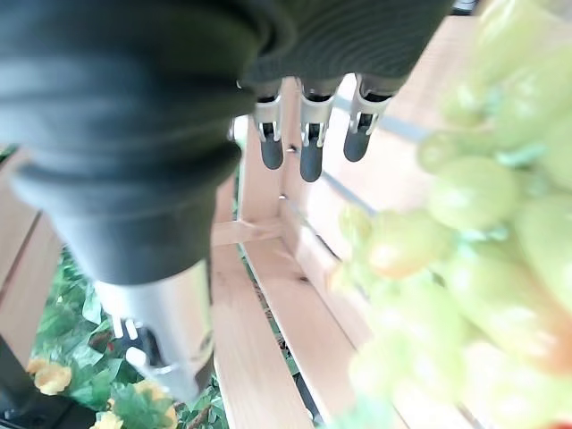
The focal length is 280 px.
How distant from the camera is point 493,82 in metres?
0.102

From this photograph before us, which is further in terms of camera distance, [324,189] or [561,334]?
[324,189]

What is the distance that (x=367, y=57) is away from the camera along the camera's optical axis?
7.2cm

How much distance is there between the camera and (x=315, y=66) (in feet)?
0.241

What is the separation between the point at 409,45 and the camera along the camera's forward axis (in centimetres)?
7.0

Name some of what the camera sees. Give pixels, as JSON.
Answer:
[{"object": "grapes", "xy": [466, 232]}]

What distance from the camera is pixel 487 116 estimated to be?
10.5 cm

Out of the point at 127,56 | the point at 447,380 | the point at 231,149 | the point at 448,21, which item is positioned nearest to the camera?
the point at 127,56

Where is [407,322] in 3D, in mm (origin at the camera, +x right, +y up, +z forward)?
(52, -37, 110)

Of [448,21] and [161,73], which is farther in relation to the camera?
[448,21]

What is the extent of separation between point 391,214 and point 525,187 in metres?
0.040

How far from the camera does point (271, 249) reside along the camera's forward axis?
16.91 inches

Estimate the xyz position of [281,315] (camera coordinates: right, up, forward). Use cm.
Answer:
(1.1, -10.8, 35.1)

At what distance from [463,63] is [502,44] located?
0.067m

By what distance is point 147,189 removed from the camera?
51 mm

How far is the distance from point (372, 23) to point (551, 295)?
76 millimetres

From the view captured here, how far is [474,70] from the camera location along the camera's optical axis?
0.107 m

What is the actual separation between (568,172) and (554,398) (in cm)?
6.1
